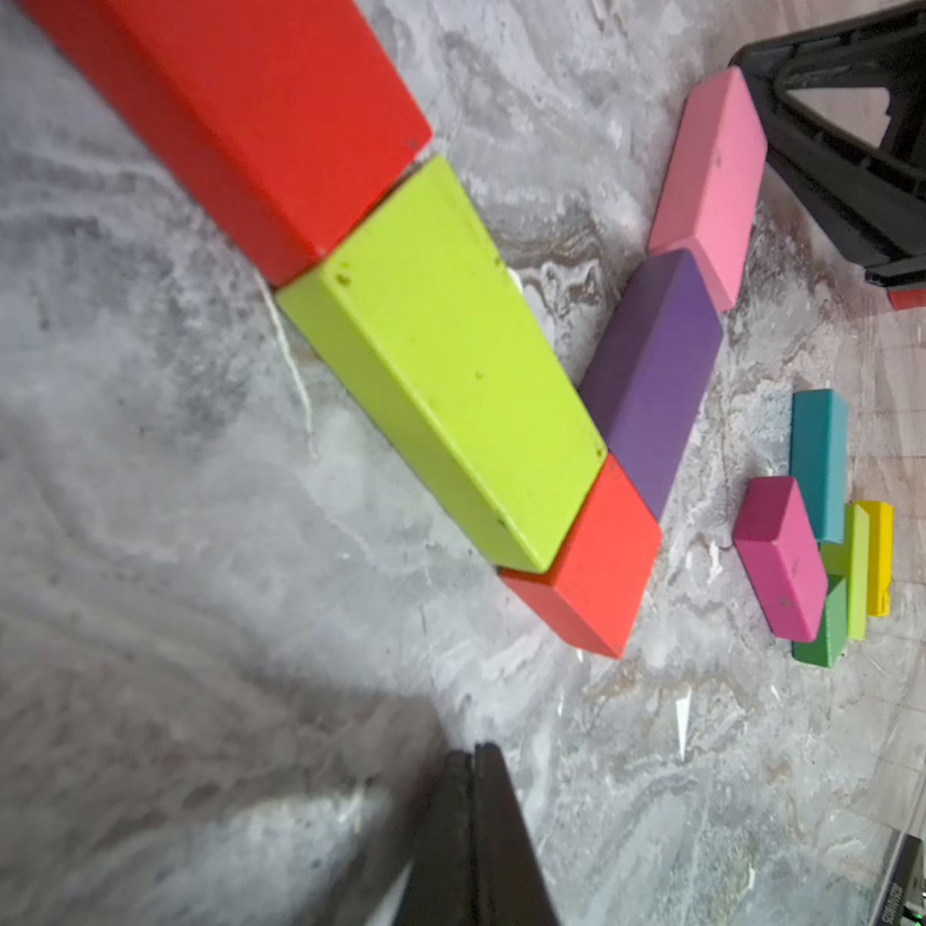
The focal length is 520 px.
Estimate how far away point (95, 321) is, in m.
0.06
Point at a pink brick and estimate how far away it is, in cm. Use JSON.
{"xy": [772, 525], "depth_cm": 17.6}
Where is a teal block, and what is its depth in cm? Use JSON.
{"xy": [819, 410], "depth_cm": 21.8}
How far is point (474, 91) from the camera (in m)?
0.10
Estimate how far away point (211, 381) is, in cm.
6.9
